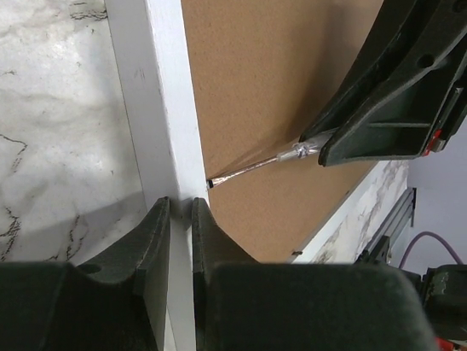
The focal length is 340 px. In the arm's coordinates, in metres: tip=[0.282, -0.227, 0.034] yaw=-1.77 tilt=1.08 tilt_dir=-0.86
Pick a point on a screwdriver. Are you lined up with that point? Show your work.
Screwdriver: at (307, 148)
Spot straight below the gripper: (182, 205)
Gap right in the image ≈ 0.094 m
Gap up in the image ≈ 0.022 m
Image right, in the arm's axes = (cos(yaw), sin(yaw)) = (cos(-1.77), sin(-1.77)) = (-0.198, -0.980)
Image up, in the arm's axes = (-sin(yaw), cos(yaw)) = (0.980, -0.198)
Move = gap right × image right + gap up × image up = 0.094 × (-0.198, -0.980) + 0.022 × (0.980, -0.198) = (0.003, -0.096) m
Goal = tip + move = (0.282, -0.227) + (0.003, -0.096) = (0.285, -0.323) m
Length of the move = √(0.003² + (-0.096)²) = 0.096 m
Lined up (within 0.02 m)? 0.096 ≥ 0.02, so no
